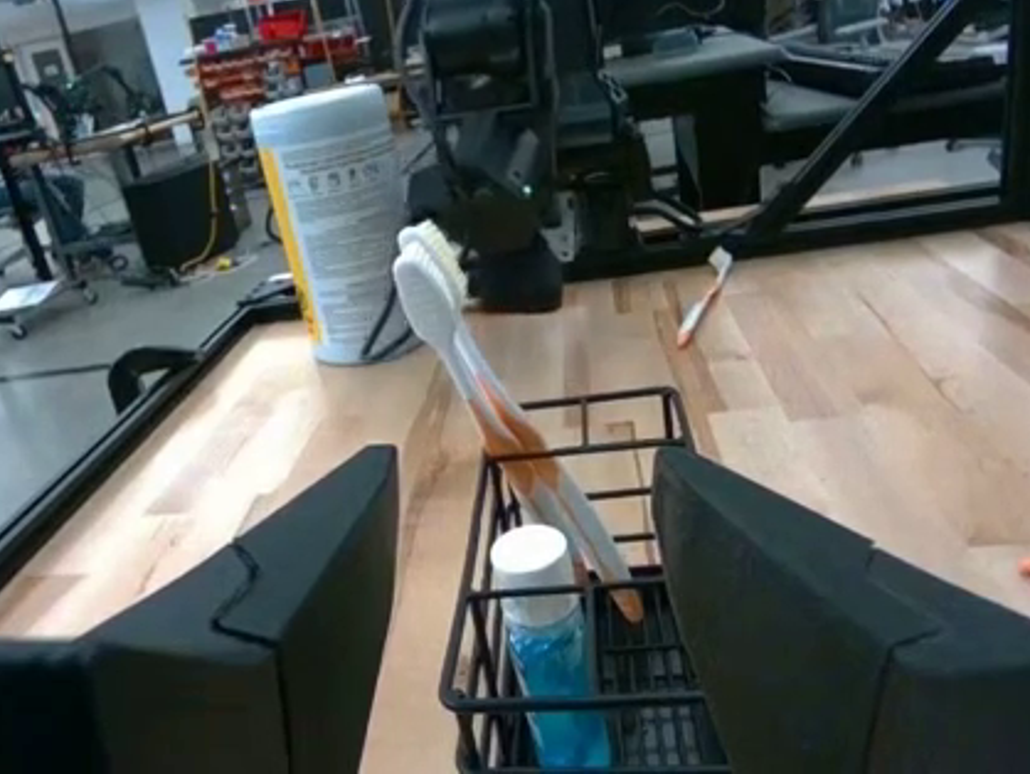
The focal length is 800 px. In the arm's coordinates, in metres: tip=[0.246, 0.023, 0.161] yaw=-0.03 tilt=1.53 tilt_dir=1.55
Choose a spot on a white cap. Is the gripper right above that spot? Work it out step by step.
White cap: pixel (535, 612)
Going straight down, the gripper lands: below the picture
Gap right in the picture ≈ -0.005 m
Gap up in the picture ≈ 0.092 m
Picture right, in the arm's axes = (cos(yaw), sin(yaw)) = (cos(-0.03), sin(-0.03)) = (1.000, -0.030)
Picture up, in the arm's axes = (-sin(yaw), cos(yaw)) = (0.030, 1.000)
Move = gap right × picture right + gap up × picture up = -0.005 × (1.000, -0.030) + 0.092 × (0.030, 1.000) = (-0.002, 0.092) m
New position = tip + move = (0.246, 0.023) + (-0.002, 0.092) = (0.244, 0.115) m
Distance to move = √((-0.002)² + 0.092²) = 0.092 m
Lined up (within 0.02 m)? 0.092 ≥ 0.02, so no
